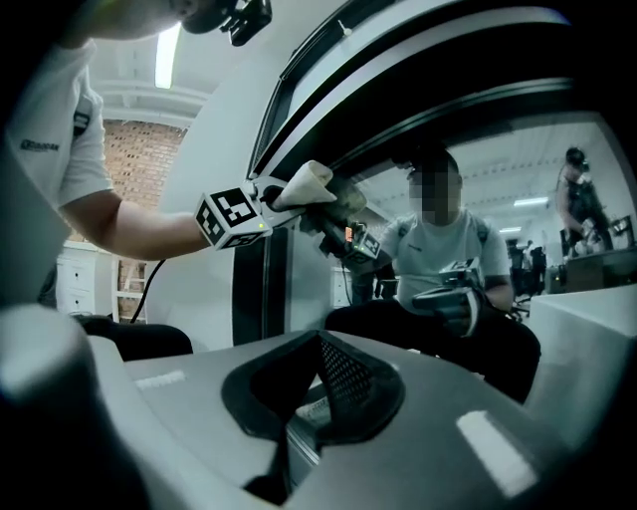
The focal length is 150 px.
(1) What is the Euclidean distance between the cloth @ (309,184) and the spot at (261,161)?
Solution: About 29.7 centimeters, straight-line.
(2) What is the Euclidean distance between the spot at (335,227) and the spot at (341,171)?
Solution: About 13.6 centimeters, straight-line.
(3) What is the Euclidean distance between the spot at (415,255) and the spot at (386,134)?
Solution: About 47.3 centimeters, straight-line.
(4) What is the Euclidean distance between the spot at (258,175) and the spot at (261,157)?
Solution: About 7.8 centimeters, straight-line.
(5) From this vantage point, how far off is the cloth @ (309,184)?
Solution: About 23.3 centimeters from the camera.
